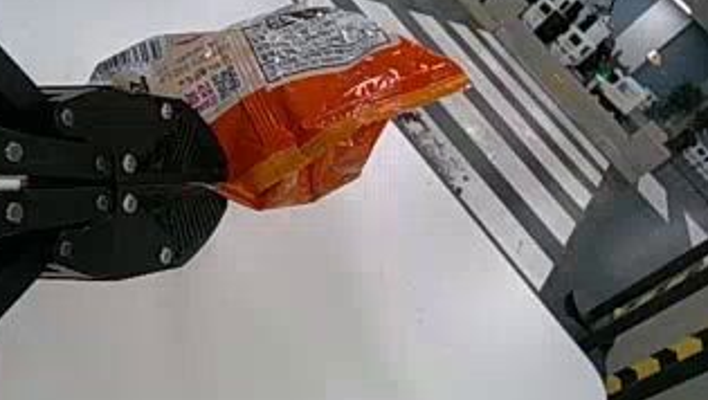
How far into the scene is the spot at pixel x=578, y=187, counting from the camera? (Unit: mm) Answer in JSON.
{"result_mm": 4090}

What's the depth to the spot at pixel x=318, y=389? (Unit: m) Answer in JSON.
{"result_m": 0.324}

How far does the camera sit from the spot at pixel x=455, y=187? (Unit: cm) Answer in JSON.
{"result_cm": 252.8}

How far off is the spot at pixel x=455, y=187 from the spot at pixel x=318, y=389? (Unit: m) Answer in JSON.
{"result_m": 2.280}

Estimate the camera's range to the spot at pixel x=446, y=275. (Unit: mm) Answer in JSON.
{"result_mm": 499}

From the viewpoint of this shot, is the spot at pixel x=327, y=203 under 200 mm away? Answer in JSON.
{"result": false}

